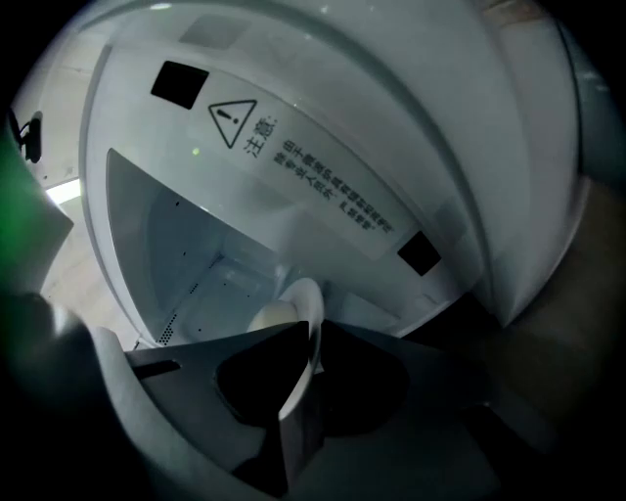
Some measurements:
- Given 90 millimetres, is the spot at (356,319) nearer the camera than that?
- No
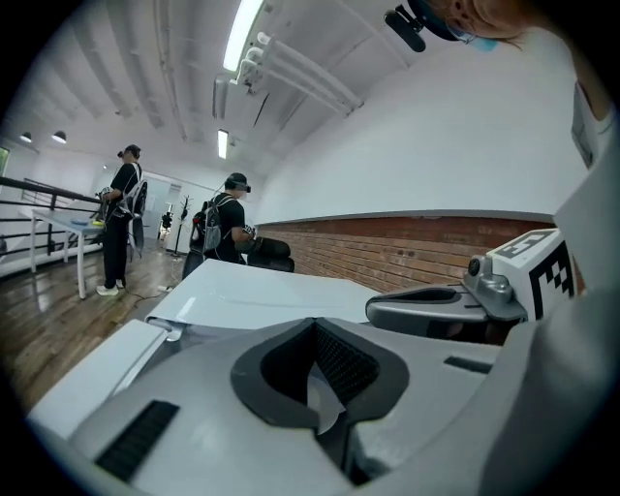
- Given 110 millimetres, is the table at (262,293) nearer the camera than that?
- No
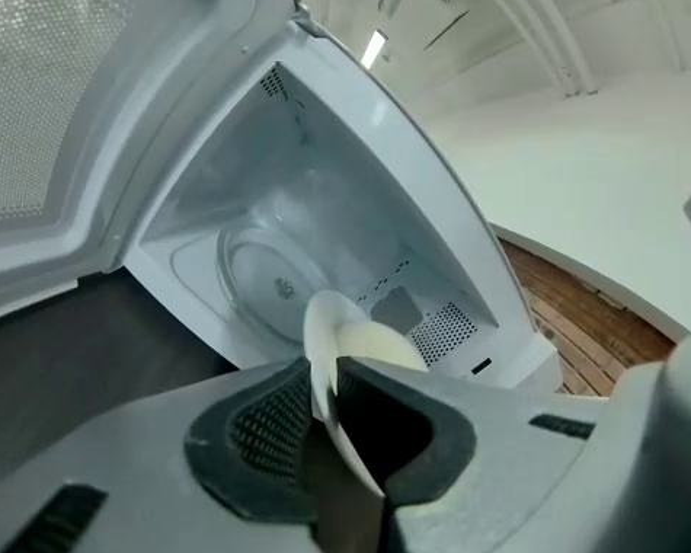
- Given 160 millimetres, is the spot at (405,373) nearer the camera than that?
- Yes
